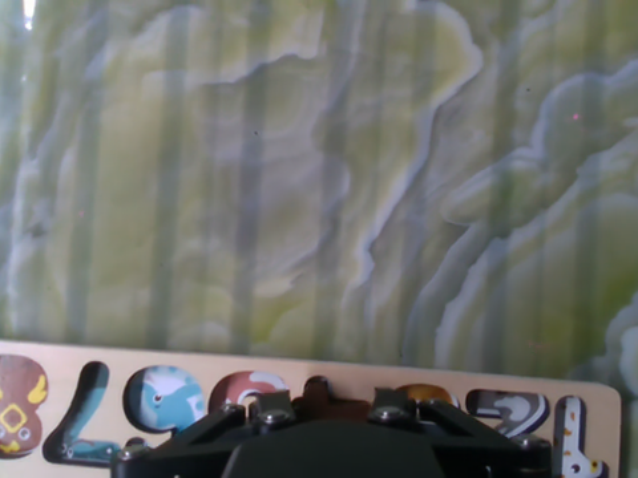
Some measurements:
Question: What's the z-distance of the point at (569,307) from the camera? (Unit: mm) Leave out the unit.
Answer: 282

Question: What's the z-distance of the point at (496,101) from the camera? (Unit: mm) Leave out the unit.
Answer: 286

Question: What's the z-distance of the point at (27,361) from the camera? (Unit: mm) Leave out the unit.
Answer: 295

Question: What's the z-distance of the point at (1,452) from the camera? (Unit: mm) Leave out the unit.
Answer: 295

